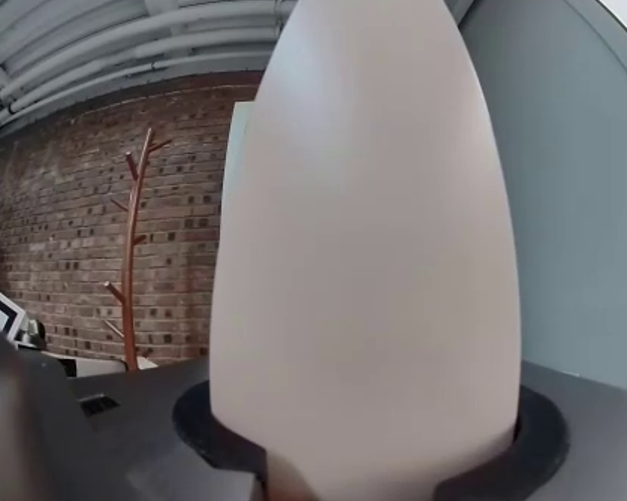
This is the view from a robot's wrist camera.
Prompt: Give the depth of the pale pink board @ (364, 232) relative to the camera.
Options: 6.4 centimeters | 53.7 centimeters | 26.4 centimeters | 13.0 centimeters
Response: 6.4 centimeters

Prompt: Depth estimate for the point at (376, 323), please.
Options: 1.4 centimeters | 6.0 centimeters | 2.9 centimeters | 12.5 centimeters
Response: 6.0 centimeters

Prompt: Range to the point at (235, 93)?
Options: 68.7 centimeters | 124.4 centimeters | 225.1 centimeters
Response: 124.4 centimeters

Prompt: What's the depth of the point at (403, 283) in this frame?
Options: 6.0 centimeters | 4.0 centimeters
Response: 6.0 centimeters

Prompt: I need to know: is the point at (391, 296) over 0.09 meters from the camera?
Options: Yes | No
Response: No

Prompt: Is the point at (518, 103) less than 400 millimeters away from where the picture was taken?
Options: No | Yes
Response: No

